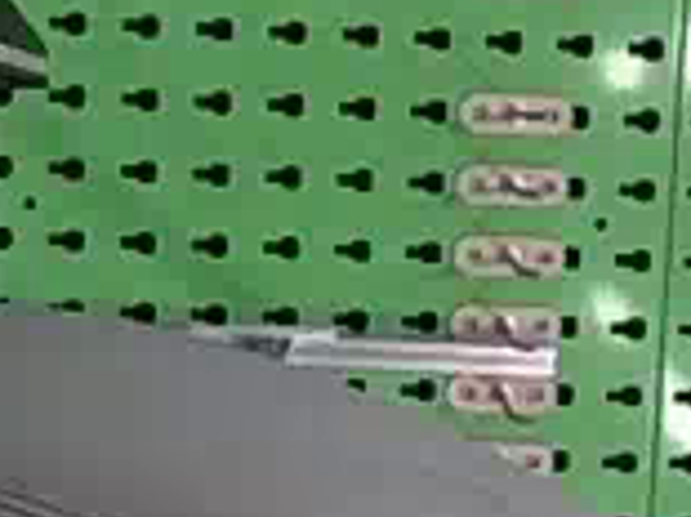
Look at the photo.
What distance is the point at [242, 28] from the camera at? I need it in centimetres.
63.4 centimetres or so.
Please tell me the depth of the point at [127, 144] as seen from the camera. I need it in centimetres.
The camera is 64.7 centimetres from the point at [127, 144].
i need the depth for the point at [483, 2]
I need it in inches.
24.6 inches, roughly.
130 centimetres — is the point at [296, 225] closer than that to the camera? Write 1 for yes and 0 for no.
1
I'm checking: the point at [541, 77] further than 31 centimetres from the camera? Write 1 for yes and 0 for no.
1
